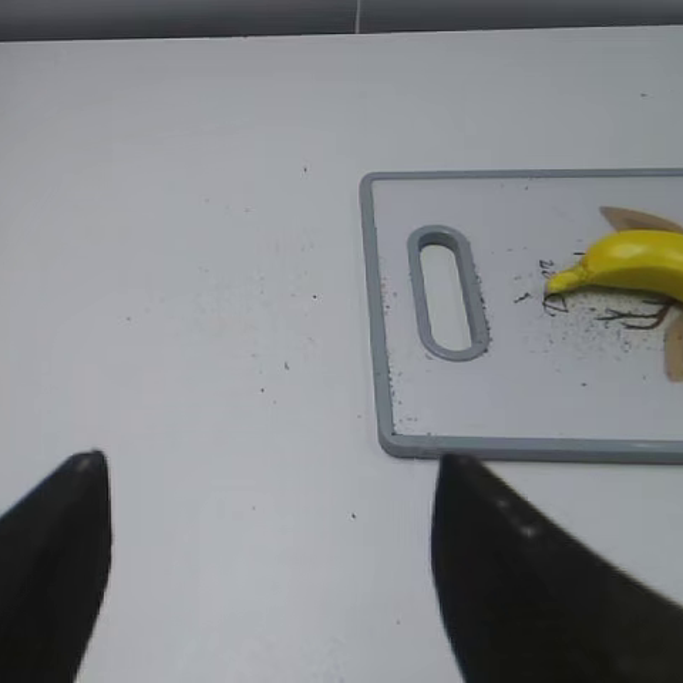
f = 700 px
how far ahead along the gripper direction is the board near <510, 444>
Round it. 22 centimetres
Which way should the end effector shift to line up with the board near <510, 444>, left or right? right
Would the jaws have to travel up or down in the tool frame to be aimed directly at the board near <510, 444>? down
